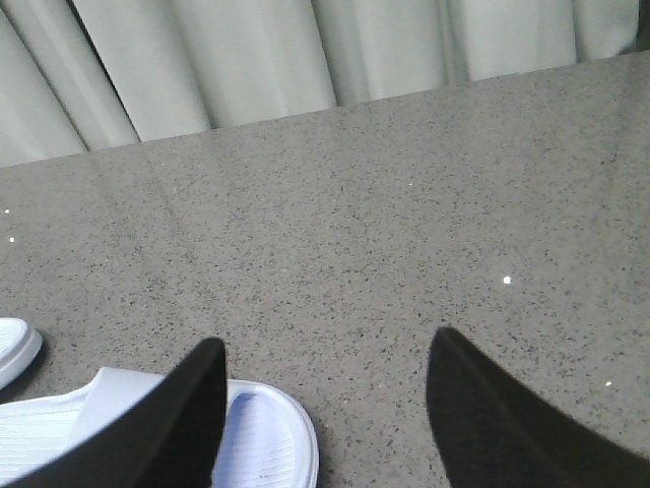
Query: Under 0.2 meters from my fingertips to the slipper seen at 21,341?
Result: no
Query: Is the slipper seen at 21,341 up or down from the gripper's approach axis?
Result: down
